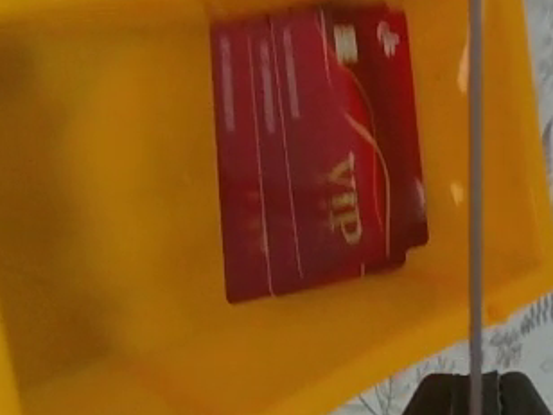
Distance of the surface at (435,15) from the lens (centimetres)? about 25.2 centimetres
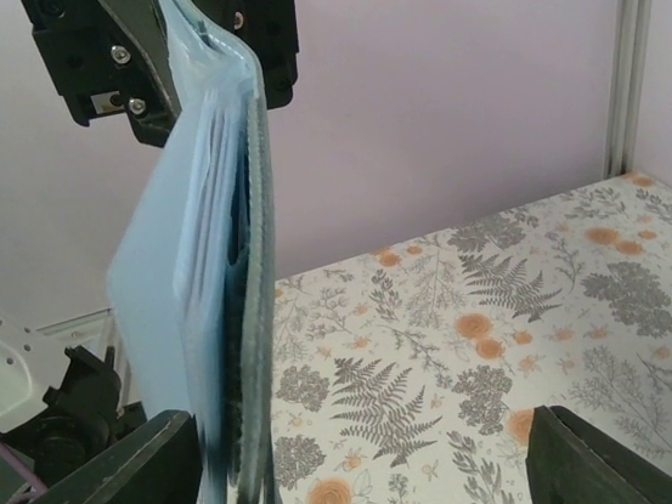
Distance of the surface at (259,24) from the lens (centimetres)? about 22.5 centimetres
